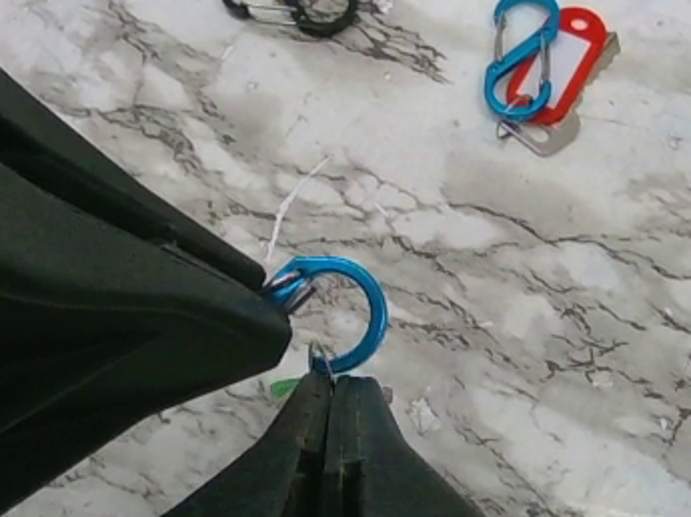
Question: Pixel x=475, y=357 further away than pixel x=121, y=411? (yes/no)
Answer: yes

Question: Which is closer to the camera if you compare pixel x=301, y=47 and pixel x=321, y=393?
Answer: pixel x=321, y=393

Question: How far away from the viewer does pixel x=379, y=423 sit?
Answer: around 11 centimetres

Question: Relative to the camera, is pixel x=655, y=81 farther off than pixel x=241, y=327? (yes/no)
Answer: yes

